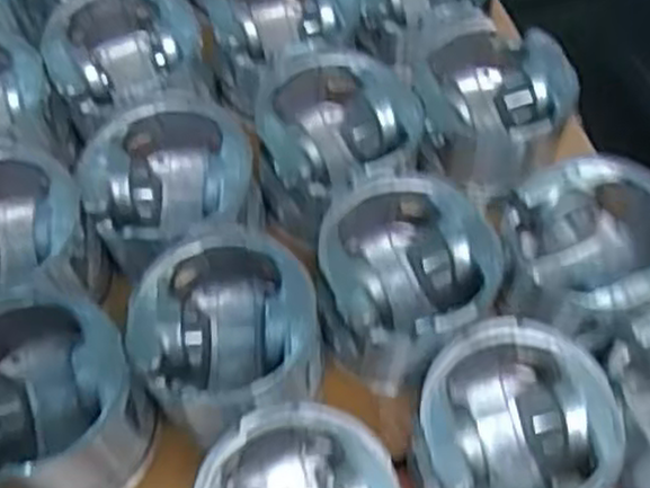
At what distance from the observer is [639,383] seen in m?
0.518

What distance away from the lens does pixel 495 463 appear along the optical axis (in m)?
0.506

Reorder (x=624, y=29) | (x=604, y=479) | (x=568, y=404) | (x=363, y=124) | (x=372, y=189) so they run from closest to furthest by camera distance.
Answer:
(x=604, y=479), (x=568, y=404), (x=372, y=189), (x=363, y=124), (x=624, y=29)

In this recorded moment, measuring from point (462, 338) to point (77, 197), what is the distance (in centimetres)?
26.0

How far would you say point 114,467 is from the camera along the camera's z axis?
19.63 inches

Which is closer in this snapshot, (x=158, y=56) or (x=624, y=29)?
(x=158, y=56)

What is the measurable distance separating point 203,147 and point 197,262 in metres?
0.102

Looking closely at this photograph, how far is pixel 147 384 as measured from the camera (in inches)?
18.88

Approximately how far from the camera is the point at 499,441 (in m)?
0.506

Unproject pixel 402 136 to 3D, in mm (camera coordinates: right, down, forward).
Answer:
(53, -73, 576)

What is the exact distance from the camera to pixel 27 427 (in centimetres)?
51.3

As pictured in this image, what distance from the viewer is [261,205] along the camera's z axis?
1.927 feet

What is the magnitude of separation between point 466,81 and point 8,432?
1.318ft

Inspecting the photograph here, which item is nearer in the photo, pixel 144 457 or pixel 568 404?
pixel 568 404

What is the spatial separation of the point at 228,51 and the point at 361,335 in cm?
24.0

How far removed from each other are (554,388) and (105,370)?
25.9cm

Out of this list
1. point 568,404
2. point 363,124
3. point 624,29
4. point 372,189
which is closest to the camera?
point 568,404

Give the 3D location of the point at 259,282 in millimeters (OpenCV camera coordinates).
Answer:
(-42, 25, 544)

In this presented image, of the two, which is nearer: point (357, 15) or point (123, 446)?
point (123, 446)

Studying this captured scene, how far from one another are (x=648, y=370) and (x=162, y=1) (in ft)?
1.410

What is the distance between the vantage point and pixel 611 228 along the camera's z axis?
569mm

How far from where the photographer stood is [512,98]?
2.026 ft

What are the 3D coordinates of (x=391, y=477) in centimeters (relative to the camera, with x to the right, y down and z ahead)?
(3.5, 12.3, 43.7)
